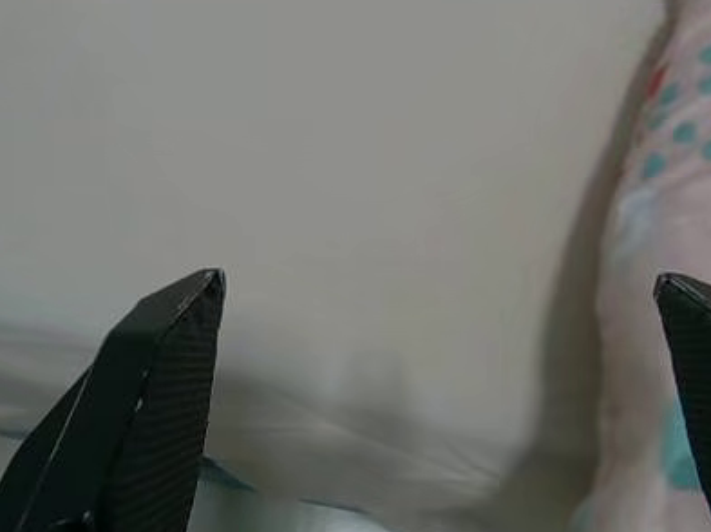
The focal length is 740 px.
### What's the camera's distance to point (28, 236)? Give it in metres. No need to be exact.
0.38 m

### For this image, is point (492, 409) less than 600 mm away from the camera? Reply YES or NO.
YES

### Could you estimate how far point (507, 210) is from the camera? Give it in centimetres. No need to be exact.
40 cm

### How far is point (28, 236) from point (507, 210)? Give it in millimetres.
248 mm

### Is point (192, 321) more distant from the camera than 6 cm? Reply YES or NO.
YES

